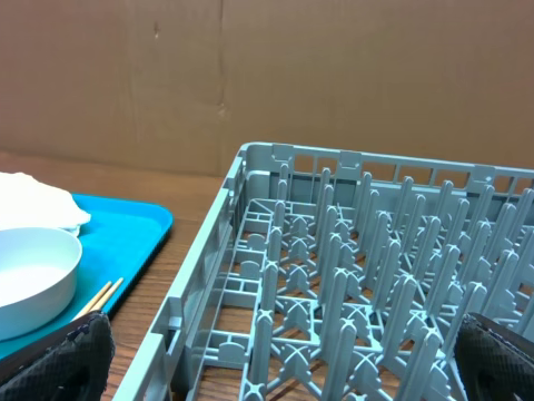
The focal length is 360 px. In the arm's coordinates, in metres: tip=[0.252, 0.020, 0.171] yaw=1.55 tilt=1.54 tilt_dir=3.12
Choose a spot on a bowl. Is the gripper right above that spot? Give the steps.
Bowl: at (2, 274)
Spot straight below the gripper: below the picture
Error right in the picture: about -0.258 m
Error up in the picture: about 0.204 m
Picture right, in the arm's axes = (cos(yaw), sin(yaw)) = (cos(1.55), sin(1.55)) = (0.021, 1.000)
Picture up, in the arm's axes = (-sin(yaw), cos(yaw)) = (-1.000, 0.021)
Move = error right * picture right + error up * picture up = -0.258 * (0.021, 1.000) + 0.204 * (-1.000, 0.021) = (-0.209, -0.254) m
New position = tip + move = (0.252, 0.020) + (-0.209, -0.254) = (0.043, -0.234) m
Distance to move = sqrt((-0.209)^2 + (-0.254)^2) = 0.329 m
Lined up (within 0.02 m)? 0.329 >= 0.02, so no
